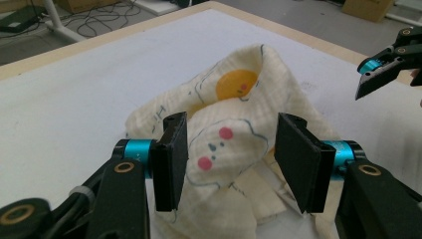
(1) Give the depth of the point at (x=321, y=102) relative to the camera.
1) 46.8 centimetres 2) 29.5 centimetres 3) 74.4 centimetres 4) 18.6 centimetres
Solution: 2) 29.5 centimetres
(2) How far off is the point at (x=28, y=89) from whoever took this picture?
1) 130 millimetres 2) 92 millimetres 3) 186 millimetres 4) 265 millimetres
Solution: 4) 265 millimetres
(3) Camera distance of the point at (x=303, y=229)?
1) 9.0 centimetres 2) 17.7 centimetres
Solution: 2) 17.7 centimetres
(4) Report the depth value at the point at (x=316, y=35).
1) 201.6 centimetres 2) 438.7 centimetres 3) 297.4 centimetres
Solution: 1) 201.6 centimetres
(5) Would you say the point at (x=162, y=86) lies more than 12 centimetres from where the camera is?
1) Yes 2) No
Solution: 1) Yes
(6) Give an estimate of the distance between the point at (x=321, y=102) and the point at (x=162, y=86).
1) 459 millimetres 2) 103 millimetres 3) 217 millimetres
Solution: 3) 217 millimetres
